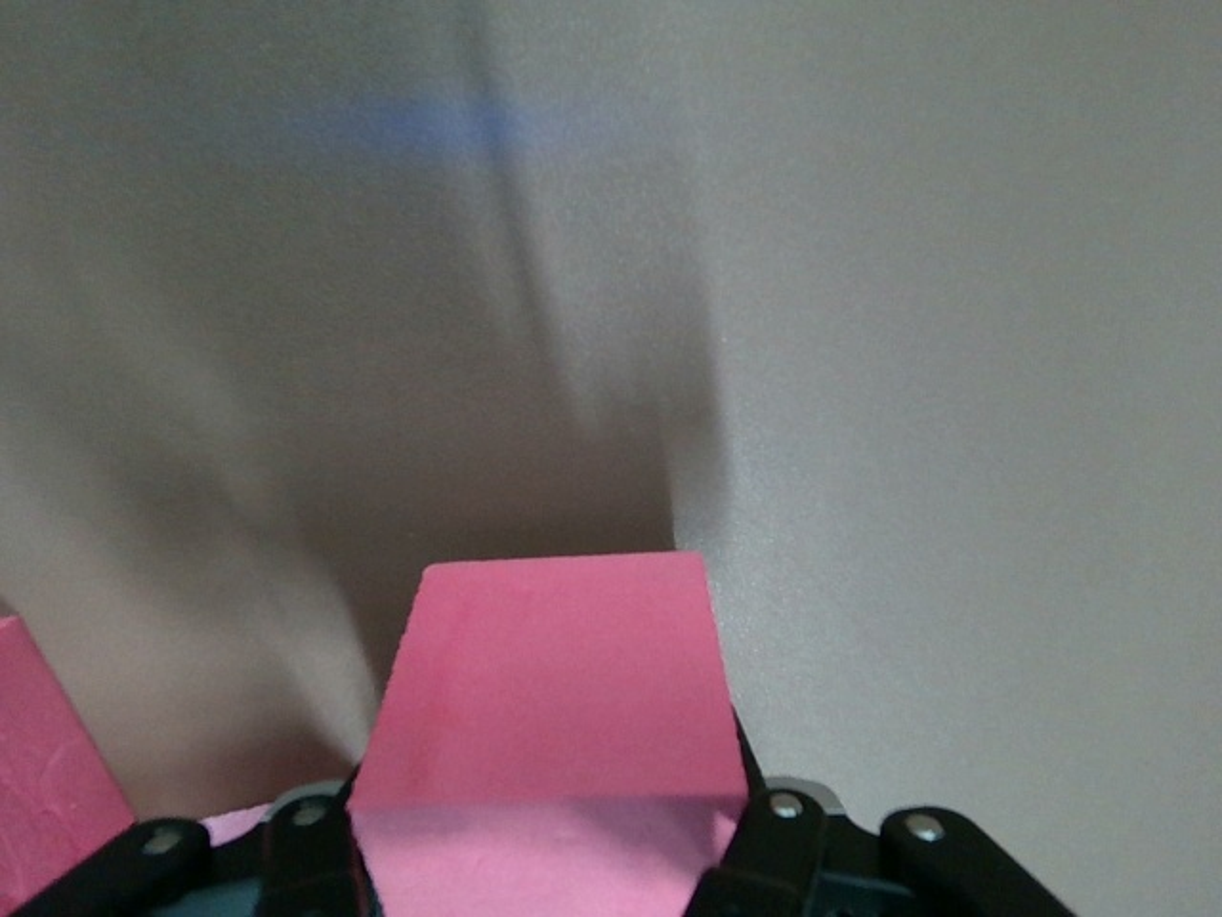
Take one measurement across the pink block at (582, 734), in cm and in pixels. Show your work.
Real span: about 5.8 cm
Edge pixels: (373, 734), (734, 734)
Apparent span = 734 - 373 = 361 px
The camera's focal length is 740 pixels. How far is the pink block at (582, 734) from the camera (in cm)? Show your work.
Distance from the camera = focal length * real span / apparent span = 740 * 5.8 / 361 = 11.9 cm
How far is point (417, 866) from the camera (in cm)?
11.1
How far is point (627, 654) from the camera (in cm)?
13.4
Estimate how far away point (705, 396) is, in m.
0.166
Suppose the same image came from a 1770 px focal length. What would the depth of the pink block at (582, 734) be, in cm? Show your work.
Distance from the camera = focal length * real span / apparent span = 1770 * 5.8 / 361 = 28.4 cm
